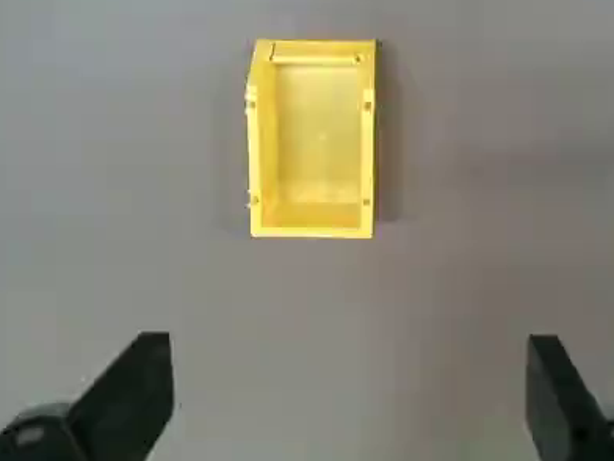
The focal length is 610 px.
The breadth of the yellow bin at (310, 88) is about 114 millimetres.
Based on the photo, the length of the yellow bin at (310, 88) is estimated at 183 millimetres.
